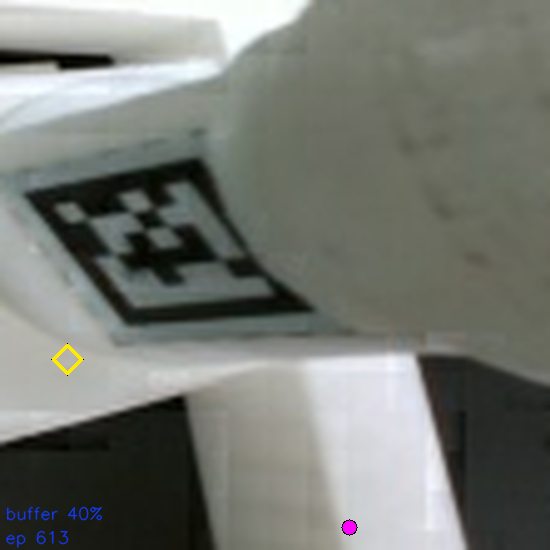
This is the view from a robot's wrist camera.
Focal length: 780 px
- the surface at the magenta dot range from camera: 188 mm.
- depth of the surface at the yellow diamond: 165 mm.
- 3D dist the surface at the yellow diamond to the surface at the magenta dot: 56 mm.
